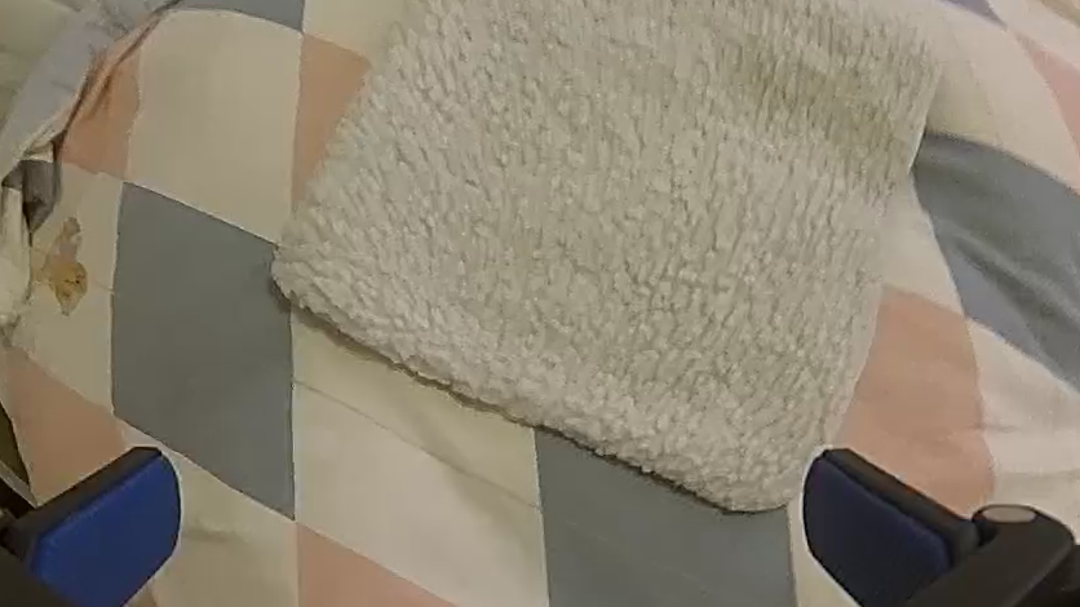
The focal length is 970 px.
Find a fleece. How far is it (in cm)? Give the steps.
Location: (610, 176)
Edges: (383, 46), (878, 294)
Apparent size = √((878 - 383)² + (294 - 46)²) = 554 px
Actual size ≈ 29.2 cm
Depth = focal length × actual size / apparent size = 970 × 29.2 / 554 = 51.1 cm
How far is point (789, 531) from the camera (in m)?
0.424
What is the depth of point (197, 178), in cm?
52.4
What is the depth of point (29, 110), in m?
0.573
